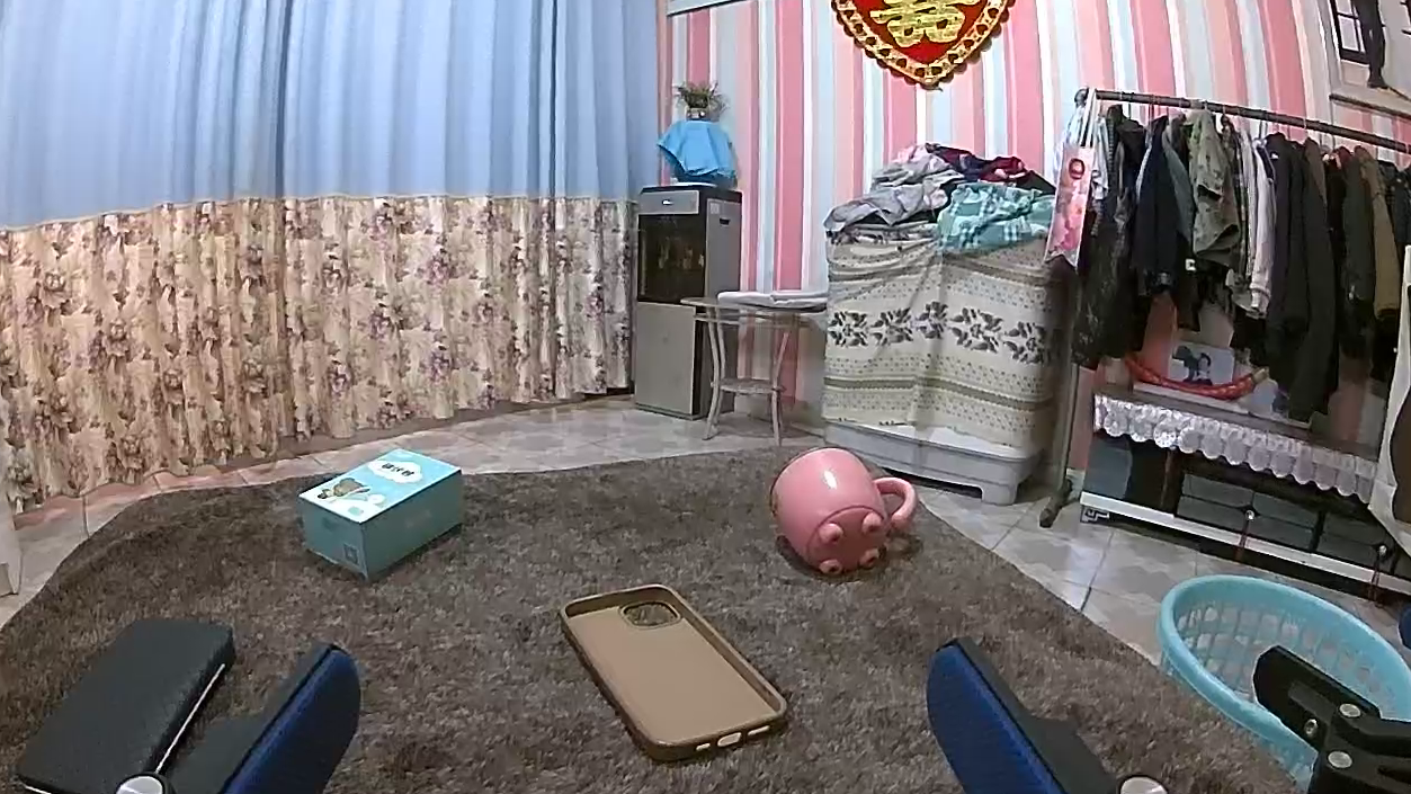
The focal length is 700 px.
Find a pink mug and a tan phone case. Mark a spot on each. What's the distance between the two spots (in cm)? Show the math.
Pink mug: pixel (836, 508), depth: about 46.2 cm
Tan phone case: pixel (673, 674), depth: about 35.8 cm
Gap across the image: about 14.1 cm
Depth gap = 46.2 - 35.8 = 10.4 cm
Straight-line distance = sqrt(gap across the image^2 + depth gap^2) = sqrt(14.1^2 + 10.4^2) = 17.5 cm
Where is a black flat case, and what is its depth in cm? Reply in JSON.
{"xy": [126, 713], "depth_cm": 26.4}
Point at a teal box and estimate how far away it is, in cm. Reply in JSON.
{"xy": [382, 511], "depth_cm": 45.7}
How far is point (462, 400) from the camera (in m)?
2.916
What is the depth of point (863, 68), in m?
2.473
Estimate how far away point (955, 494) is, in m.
2.110
